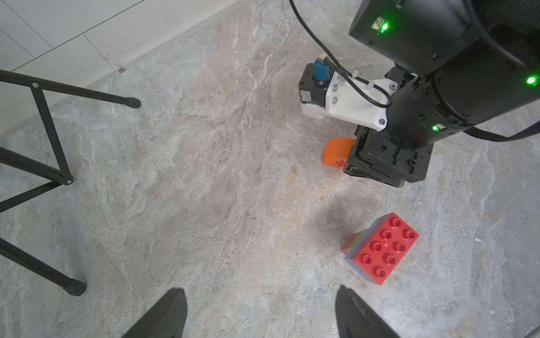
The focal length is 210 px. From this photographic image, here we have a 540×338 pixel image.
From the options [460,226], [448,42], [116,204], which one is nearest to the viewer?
[448,42]

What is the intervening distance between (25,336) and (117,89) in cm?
40.9

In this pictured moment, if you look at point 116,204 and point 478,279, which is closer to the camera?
point 478,279

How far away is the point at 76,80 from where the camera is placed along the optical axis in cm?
43.3

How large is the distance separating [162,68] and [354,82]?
391 mm

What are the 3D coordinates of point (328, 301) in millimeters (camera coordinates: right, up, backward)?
(78, -166, -281)

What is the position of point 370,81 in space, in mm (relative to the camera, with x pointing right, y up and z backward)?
(102, 83, -223)

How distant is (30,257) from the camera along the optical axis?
0.25m

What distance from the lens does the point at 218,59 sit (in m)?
0.43

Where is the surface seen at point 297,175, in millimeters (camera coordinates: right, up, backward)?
(43, -11, -342)

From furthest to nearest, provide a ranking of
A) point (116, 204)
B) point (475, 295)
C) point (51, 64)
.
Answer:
point (51, 64)
point (116, 204)
point (475, 295)

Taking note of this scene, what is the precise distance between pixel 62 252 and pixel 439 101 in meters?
0.52

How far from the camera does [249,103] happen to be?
393mm

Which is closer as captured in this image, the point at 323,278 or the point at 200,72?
the point at 323,278

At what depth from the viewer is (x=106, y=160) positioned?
0.37 m

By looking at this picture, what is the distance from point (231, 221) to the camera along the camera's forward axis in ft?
1.06

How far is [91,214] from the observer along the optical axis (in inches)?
13.37

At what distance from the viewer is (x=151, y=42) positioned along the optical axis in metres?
0.46

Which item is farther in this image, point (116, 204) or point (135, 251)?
point (116, 204)

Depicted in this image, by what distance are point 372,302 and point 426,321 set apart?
0.07 meters

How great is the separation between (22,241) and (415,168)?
1.904 feet

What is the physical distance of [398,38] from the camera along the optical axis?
15.3 centimetres

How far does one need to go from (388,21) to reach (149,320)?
0.661 ft
